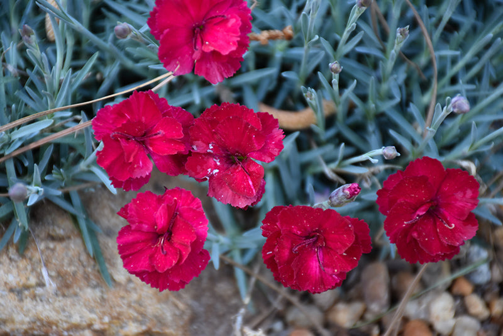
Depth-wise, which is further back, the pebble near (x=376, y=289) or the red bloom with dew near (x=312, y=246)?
the pebble
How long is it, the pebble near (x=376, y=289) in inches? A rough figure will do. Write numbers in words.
one inch
